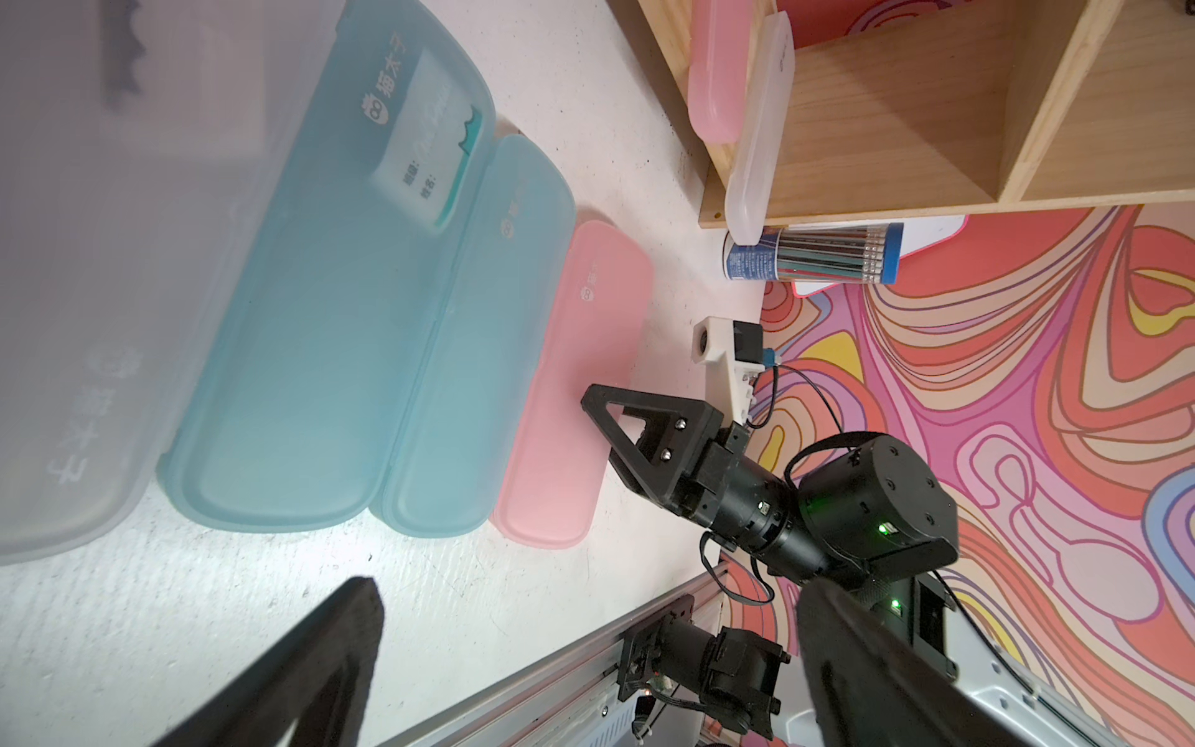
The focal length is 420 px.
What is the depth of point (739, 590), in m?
0.769
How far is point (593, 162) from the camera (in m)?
0.323
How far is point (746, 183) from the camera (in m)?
0.380
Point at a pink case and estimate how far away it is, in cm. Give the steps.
Position in the image: (545, 509)
Edge pixels: (533, 546), (624, 235)
Size in pixels = sqrt((624 - 533)**2 + (546 - 235)**2) = 324 px
Real size ~ 23.6 cm
Depth = focal length * real size / size in pixels = 420 * 23.6 / 324 = 30.6 cm
